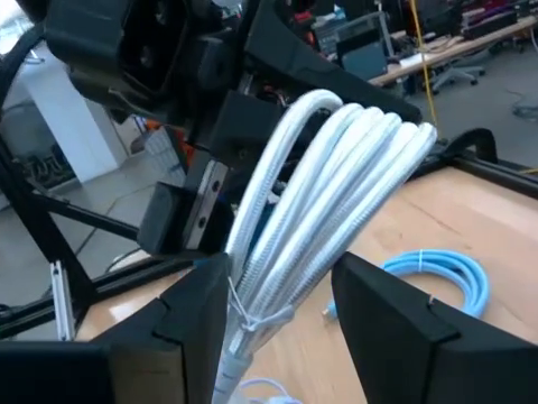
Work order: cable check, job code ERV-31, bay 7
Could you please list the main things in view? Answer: Cable bundles, black gripper, wooden table, office chair
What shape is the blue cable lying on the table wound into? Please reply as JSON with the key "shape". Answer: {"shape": "round coil"}
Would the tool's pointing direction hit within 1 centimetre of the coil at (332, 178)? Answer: No
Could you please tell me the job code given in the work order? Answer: ERV-31
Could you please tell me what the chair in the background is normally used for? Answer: It is normally used for sitting on.
